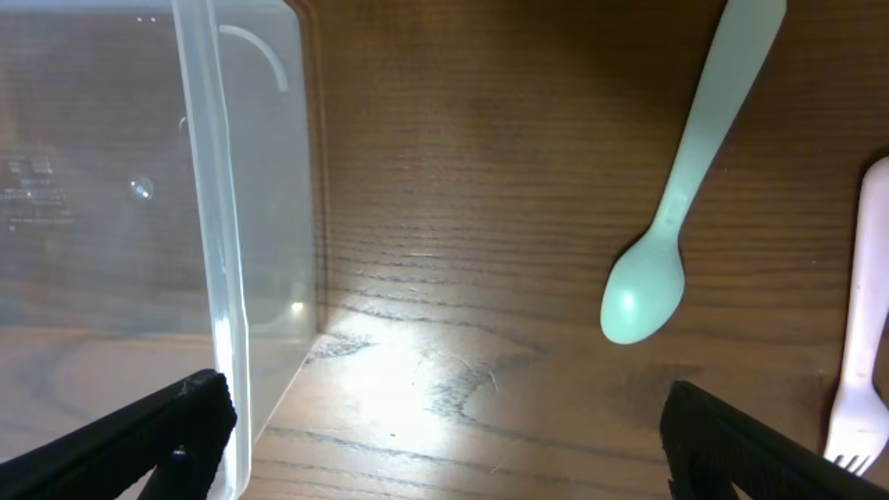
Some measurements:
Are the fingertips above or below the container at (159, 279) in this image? The fingertips appear below the container at (159, 279) in the image.
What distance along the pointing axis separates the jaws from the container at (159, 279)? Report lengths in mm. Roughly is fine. About 130 millimetres.
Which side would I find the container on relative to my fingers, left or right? Looks like left.
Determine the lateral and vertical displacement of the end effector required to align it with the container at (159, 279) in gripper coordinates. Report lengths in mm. You'd move 146 millimetres left and 39 millimetres down.
